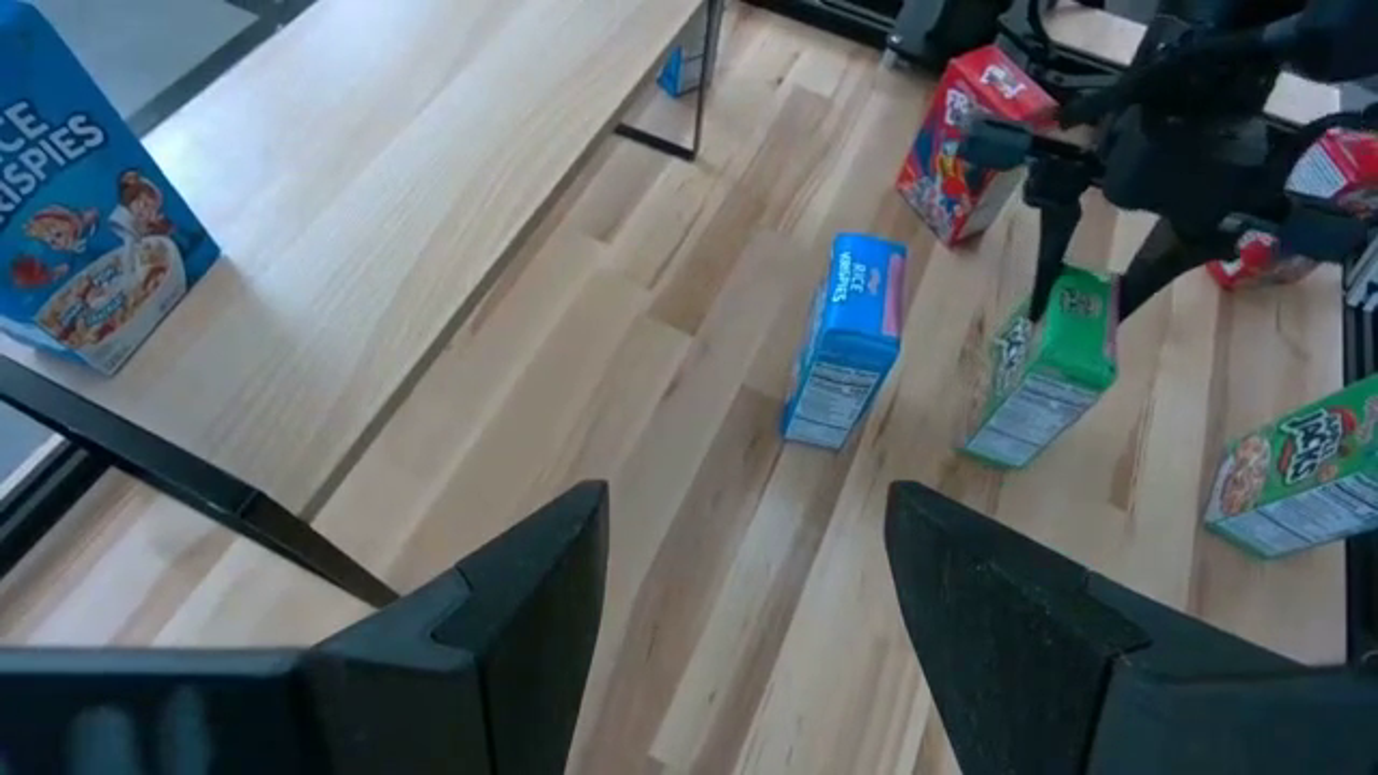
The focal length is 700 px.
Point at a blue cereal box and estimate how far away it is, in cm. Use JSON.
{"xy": [849, 354], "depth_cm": 36.3}
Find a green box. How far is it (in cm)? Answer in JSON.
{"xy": [1295, 494], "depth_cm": 39.5}
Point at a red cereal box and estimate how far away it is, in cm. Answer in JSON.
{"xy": [1338, 164], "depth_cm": 46.2}
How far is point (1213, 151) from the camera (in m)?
0.292
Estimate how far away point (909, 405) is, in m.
0.483
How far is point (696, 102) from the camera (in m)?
0.607
